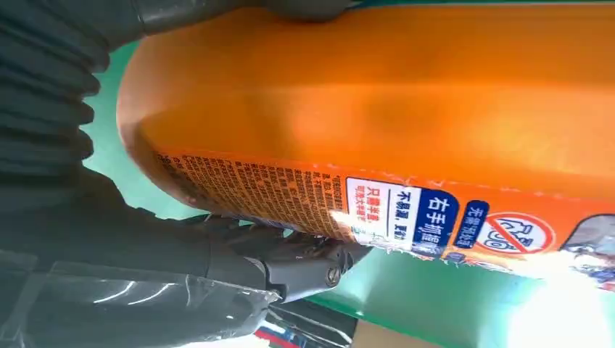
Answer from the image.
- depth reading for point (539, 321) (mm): 303
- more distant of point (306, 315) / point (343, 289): point (306, 315)
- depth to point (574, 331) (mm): 287
